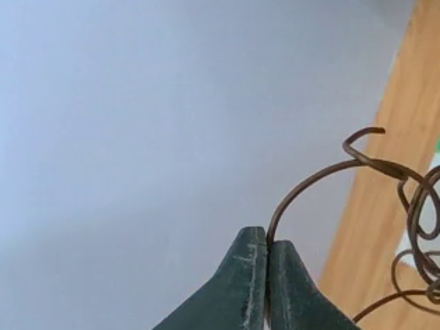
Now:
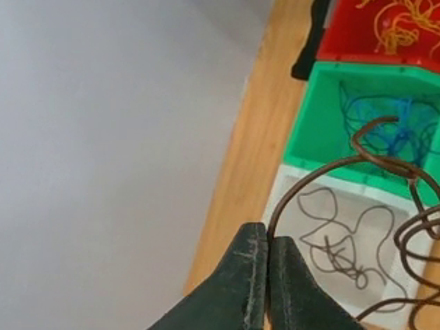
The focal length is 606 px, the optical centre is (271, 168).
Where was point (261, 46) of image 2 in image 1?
[411, 20]
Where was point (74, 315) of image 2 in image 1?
hidden
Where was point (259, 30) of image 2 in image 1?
[409, 2]
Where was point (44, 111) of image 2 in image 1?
[197, 91]
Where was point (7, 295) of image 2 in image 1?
[161, 268]
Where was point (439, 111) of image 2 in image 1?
out of view
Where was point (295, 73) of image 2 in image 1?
out of view
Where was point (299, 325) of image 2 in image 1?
on the gripper
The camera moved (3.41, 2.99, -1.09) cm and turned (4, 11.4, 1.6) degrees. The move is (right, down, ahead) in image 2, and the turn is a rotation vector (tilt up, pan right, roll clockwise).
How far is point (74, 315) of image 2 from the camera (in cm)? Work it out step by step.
Same point in image 1: hidden, so can't triangulate
Depth ~ 75.7 cm
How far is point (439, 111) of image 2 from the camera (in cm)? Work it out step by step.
Same point in image 1: out of view, so can't triangulate
Depth ~ 61.5 cm
